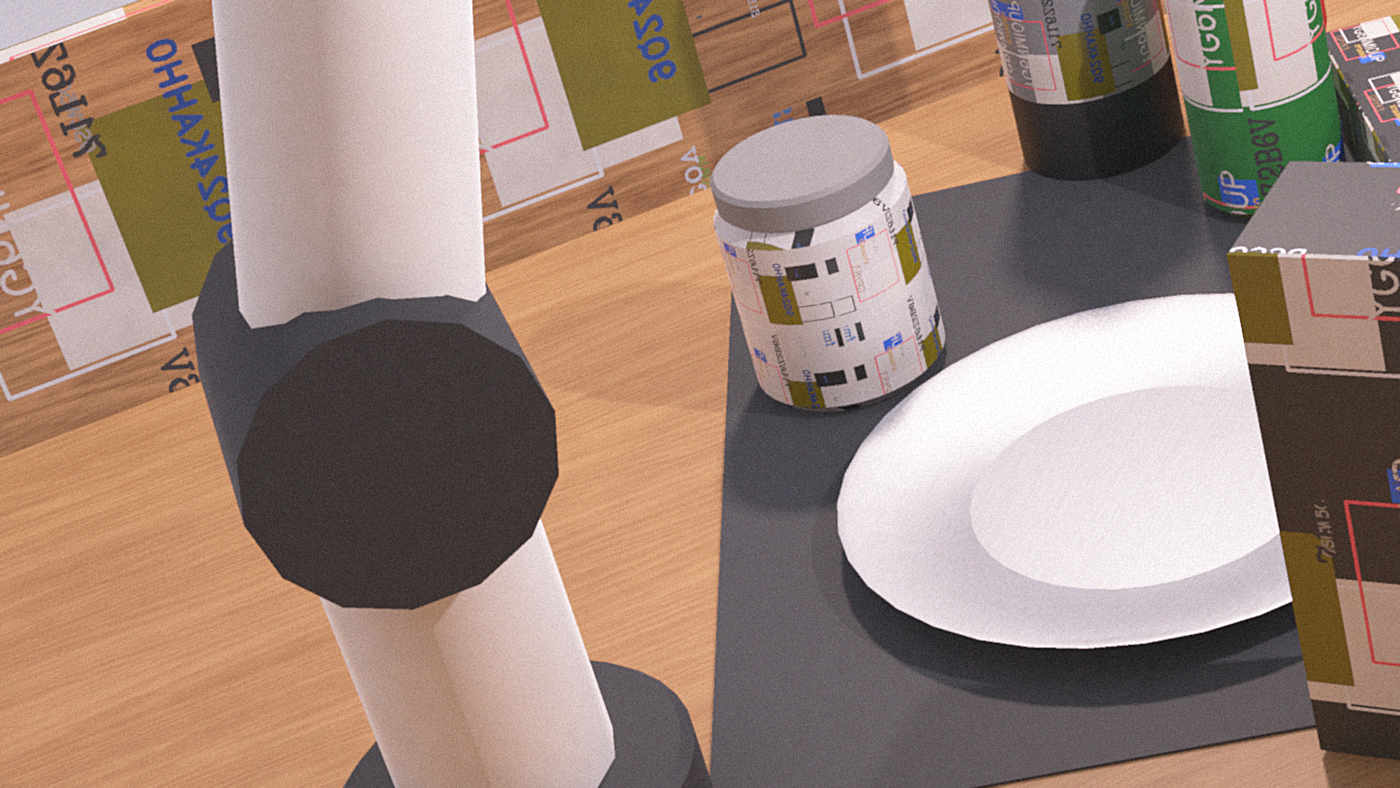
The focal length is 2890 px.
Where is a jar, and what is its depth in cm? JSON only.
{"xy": [826, 263], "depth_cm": 116.1}
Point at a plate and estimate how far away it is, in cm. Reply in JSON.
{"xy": [1076, 484], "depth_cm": 110.5}
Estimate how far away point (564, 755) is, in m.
0.954
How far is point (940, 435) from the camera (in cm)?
114.6
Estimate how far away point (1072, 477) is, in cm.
111.0
